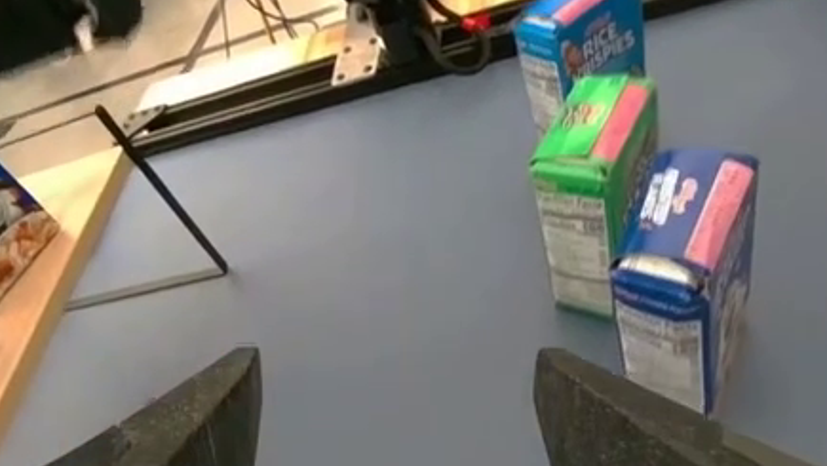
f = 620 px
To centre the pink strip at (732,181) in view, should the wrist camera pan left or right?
Right
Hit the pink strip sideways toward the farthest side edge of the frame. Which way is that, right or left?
Left
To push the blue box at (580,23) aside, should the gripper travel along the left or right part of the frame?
Right
